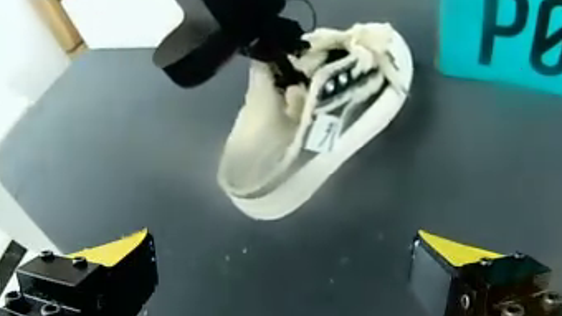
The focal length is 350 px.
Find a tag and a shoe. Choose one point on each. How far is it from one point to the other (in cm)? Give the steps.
Tag: pixel (326, 128), depth: about 31.2 cm
Shoe: pixel (278, 149), depth: about 34.0 cm
Offset across the image: about 4.9 cm
Depth offset = 34.0 - 31.2 = 2.8 cm
Straight-line distance = sqrt(offset across the image^2 + depth offset^2) = sqrt(4.9^2 + 2.8^2) = 5.6 cm
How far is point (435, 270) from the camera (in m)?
0.091
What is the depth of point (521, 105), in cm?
31.9
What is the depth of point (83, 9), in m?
0.618
